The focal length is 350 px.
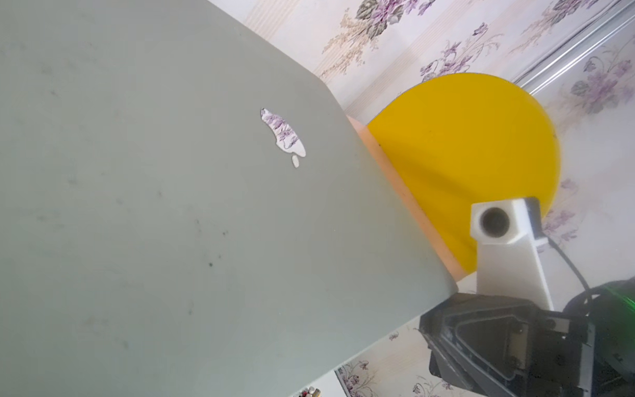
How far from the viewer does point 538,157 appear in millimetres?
381

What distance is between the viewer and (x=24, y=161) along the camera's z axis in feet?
0.226

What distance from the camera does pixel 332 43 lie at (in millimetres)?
405

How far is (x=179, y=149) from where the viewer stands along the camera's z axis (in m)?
0.117

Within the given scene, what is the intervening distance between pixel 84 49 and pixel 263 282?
9.3 centimetres

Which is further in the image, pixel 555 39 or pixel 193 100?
pixel 555 39

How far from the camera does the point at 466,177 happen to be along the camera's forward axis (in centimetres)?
40.8

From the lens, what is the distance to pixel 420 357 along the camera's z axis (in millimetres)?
820

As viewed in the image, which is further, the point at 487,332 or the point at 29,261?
the point at 487,332

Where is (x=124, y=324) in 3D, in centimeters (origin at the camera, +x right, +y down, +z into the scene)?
(-4.1, 2.5, 6.6)

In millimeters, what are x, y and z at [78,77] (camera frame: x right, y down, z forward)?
(-72, -34, 98)

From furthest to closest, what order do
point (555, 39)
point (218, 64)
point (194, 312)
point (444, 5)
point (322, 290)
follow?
point (555, 39), point (444, 5), point (218, 64), point (322, 290), point (194, 312)

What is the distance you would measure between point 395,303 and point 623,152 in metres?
0.702

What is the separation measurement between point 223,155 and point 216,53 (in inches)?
3.07

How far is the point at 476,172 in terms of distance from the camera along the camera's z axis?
40.4 centimetres

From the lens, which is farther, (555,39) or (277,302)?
(555,39)

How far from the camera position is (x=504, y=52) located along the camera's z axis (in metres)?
0.636

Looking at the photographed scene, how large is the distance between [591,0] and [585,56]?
0.357 feet

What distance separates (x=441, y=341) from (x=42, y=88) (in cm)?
24.4

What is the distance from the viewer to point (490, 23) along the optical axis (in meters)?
0.547

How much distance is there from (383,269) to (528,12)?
0.530 metres

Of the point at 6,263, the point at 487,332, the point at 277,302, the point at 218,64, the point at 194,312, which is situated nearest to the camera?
the point at 6,263

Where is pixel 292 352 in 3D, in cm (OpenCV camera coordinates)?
(-0.8, 4.4, 10.4)
